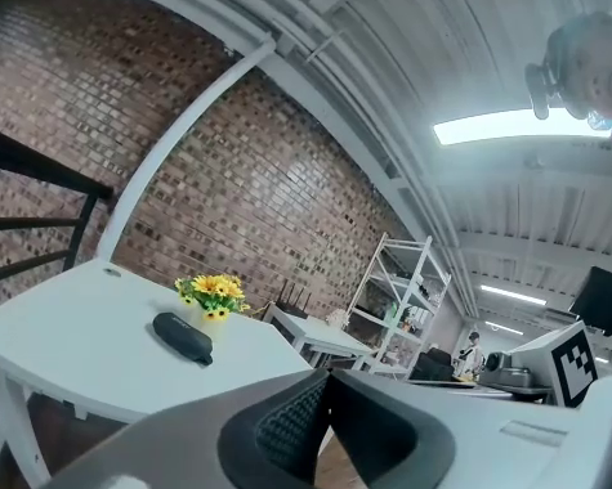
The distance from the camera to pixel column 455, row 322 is 407.7cm.
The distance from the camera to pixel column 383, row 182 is 215.4cm.
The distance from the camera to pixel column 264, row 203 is 150.2cm.
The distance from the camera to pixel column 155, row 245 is 112.7cm.
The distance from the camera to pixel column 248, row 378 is 38.0cm.
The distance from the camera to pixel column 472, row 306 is 372.3cm.
